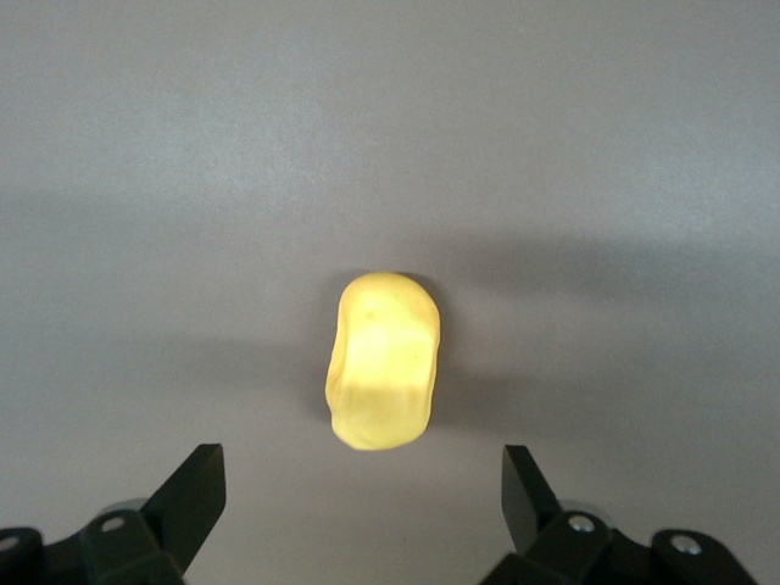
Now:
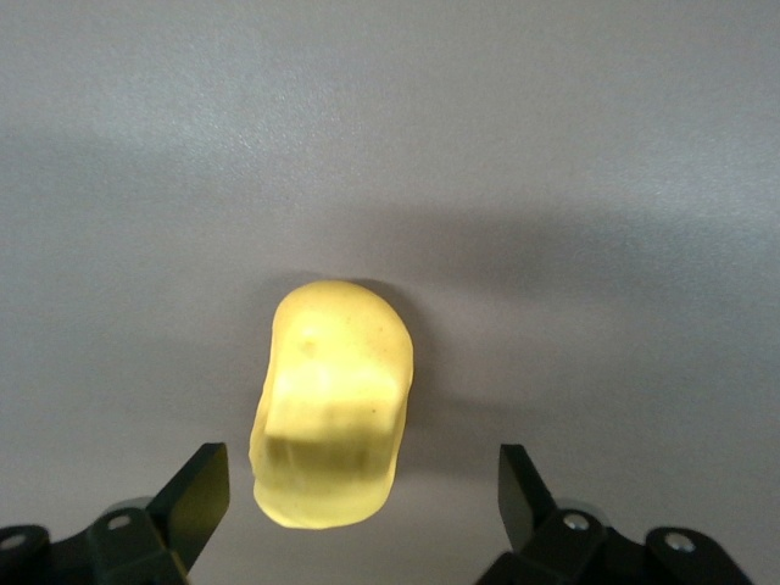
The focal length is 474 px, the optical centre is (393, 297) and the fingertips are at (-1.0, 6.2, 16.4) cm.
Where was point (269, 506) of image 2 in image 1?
[345, 432]
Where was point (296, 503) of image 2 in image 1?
[364, 429]
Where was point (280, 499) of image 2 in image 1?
[353, 426]
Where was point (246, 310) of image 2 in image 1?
[315, 300]
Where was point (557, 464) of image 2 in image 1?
[565, 429]
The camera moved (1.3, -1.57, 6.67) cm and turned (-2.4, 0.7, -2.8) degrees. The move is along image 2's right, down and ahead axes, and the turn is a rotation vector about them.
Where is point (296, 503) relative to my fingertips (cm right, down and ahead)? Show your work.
Match in image 1: (364, 429)
Lens distortion: small
With the camera's turn undone = (364, 429) rotated by (2.4, -0.7, 2.8) degrees = (353, 406)
Parallax in y = 406 - 503 = -97 px
Pixels from centre = 406 - 297 = 109 px
Depth = (focal length · move down - pixels from centre · move ahead) / parallax = (474 · (-1.57) - 109 · 6.67) / (-97) = (-744.18 - 727.03) / (-97) = -1471.21 / (-97) = 15.2 cm
Right of the camera = (x - centre x) · depth / focal length = (296 - 393) · 15.2 / 474 = -3.1 cm
Down from the camera = (y - centre y) · depth / focal length = (503 - 297) · 15.2 / 474 = 6.6 cm
From the fingertips = (right, down, depth) - fingertips = (-3.1, 6.6, 15.2) - (-1.0, 6.2, 16.4) = (-2.1, 0.4, -1.2) cm
Would closing now pinch that exact spot? maybe
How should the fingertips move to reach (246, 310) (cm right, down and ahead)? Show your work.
Match in image 1: (315, 300)
Lens distortion: small
With the camera's turn undone = (315, 300) rotated by (2.4, -0.7, 2.8) degrees = (309, 276)
Parallax in x = 309 - 246 = 63 px
Pixels from centre = 309 - 393 = -84 px
Depth = (focal length · move right - pixels from centre · move ahead) / parallax = (474 · 1.3 - (-84) · 6.67) / 63 = (616.2 - (-560.28)) / 63 = 1176.48 / 63 = 18.7 cm
Right of the camera = (x - centre x) · depth / focal length = (246 - 393) · 18.7 / 474 = -5.8 cm
Down from the camera = (y - centre y) · depth / focal length = (310 - 297) · 18.7 / 474 = 0.5 cm
From the fingertips = (right, down, depth) - fingertips = (-5.8, 0.5, 18.7) - (-1.0, 6.2, 16.4) = (-4.8, -5.7, 2.3) cm
Would closing now pinch that exact spot? no
